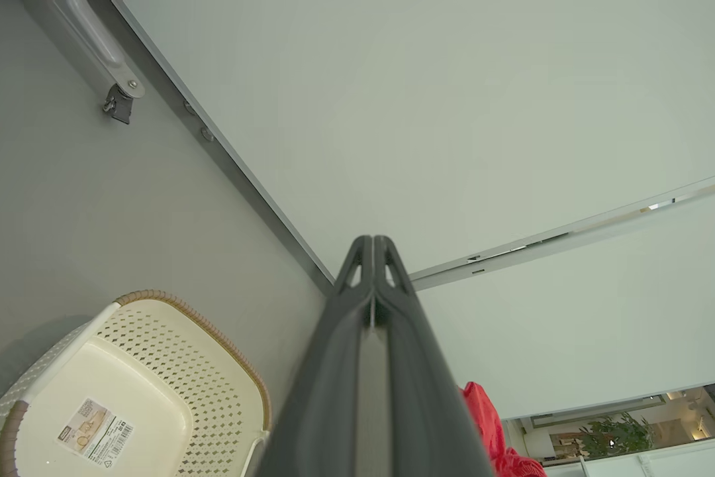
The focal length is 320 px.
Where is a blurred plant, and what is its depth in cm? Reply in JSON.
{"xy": [614, 434], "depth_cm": 331.4}
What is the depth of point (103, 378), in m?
0.426
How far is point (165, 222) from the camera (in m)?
0.612
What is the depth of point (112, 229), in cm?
51.6
